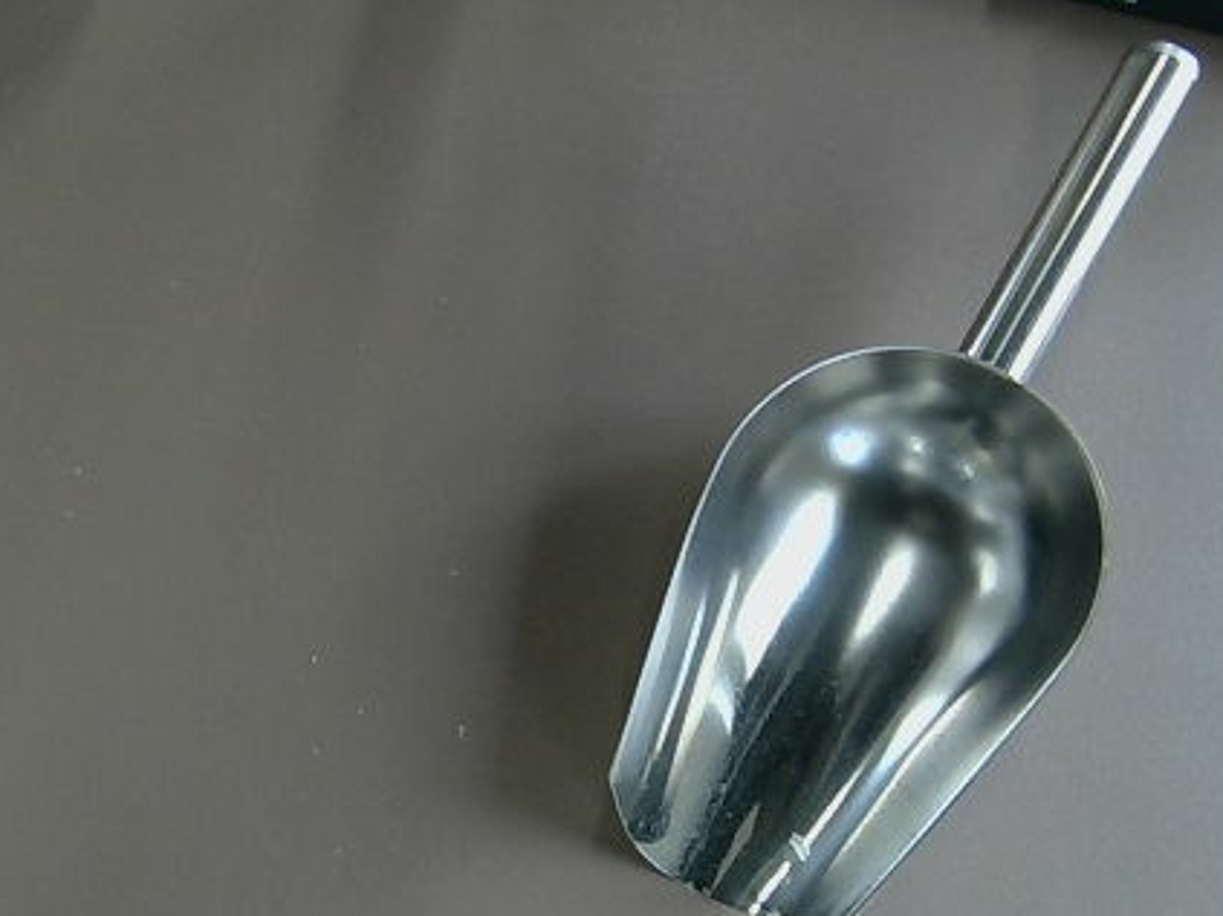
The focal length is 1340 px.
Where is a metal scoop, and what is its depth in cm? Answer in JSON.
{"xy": [880, 596], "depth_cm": 34.1}
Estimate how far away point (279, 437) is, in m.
0.36
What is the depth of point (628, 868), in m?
0.34
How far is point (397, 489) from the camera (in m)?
0.36
